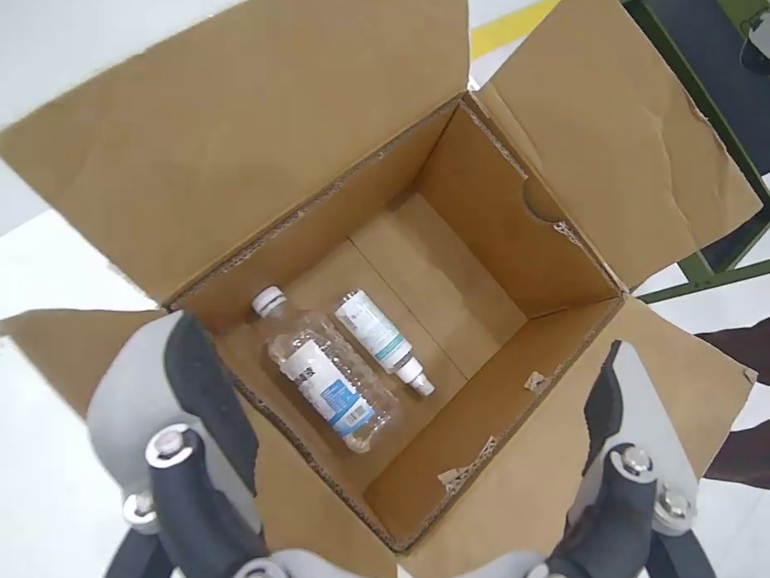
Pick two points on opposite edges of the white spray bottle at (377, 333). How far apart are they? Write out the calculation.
Actual size ≈ 13.9 cm
Edge pixels: (344, 297), (431, 393)
Size in pixels = √((431 − 344)² + (393 − 297)²) = 130 px
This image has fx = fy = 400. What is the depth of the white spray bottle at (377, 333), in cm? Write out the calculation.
Distance from the camera = focal length × actual size ÷ size in pixels = 400 × 13.9 ÷ 130 = 42.8 cm
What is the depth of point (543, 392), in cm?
32.4
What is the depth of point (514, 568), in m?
0.063
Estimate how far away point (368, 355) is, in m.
0.438
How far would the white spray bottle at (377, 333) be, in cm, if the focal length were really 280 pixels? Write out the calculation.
Distance from the camera = focal length × actual size ÷ size in pixels = 280 × 13.9 ÷ 130 = 29.9 cm
